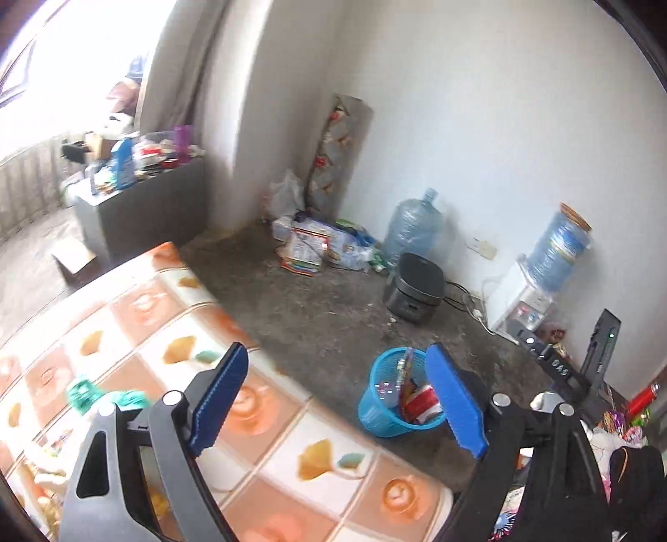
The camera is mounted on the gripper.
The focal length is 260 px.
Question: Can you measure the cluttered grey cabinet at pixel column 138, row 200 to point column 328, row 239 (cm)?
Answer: Looks like 90.6 centimetres.

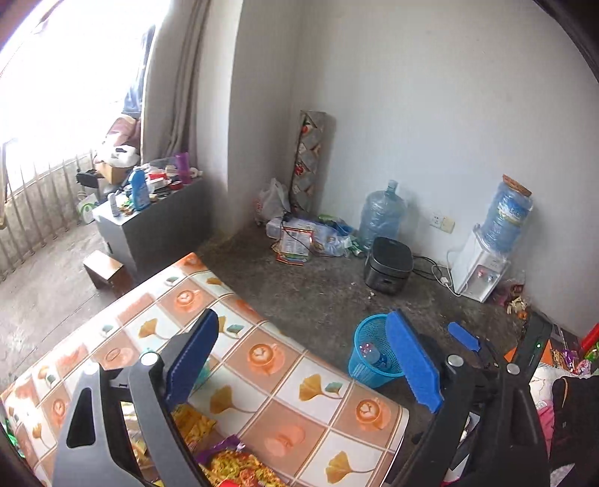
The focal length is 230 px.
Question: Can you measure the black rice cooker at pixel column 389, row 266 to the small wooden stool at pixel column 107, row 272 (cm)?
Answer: Looks like 139.2 centimetres.

